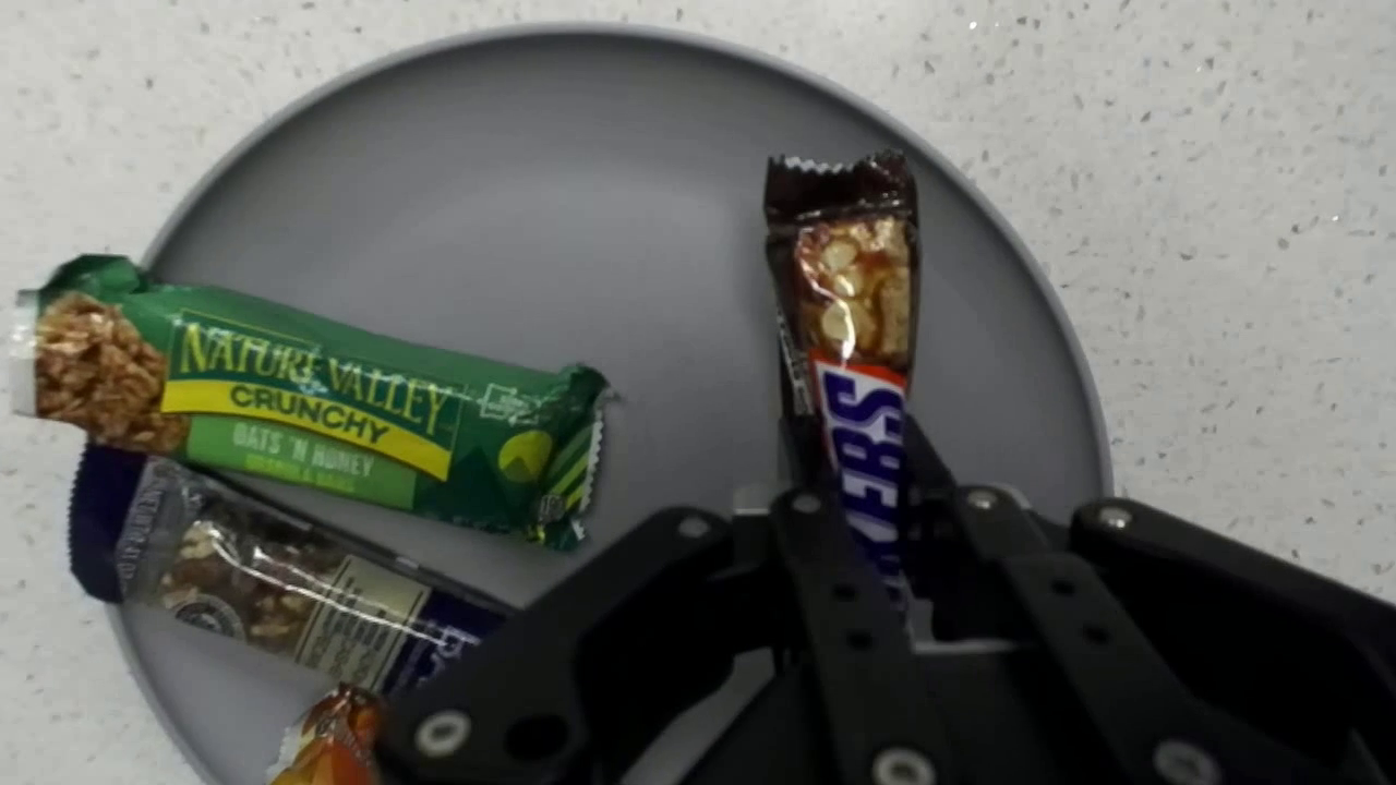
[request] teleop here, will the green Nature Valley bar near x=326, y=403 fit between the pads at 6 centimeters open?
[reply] Yes.
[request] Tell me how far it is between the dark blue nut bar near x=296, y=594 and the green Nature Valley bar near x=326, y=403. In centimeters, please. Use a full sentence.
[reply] The direct distance between the dark blue nut bar near x=296, y=594 and the green Nature Valley bar near x=326, y=403 works out to 5.7 centimeters.
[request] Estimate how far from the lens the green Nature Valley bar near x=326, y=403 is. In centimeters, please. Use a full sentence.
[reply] From the viewpoint of this photo, the green Nature Valley bar near x=326, y=403 is 18.2 centimeters away.
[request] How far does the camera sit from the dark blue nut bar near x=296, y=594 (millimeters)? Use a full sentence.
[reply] The range from the camera to the dark blue nut bar near x=296, y=594 is 204 millimeters.
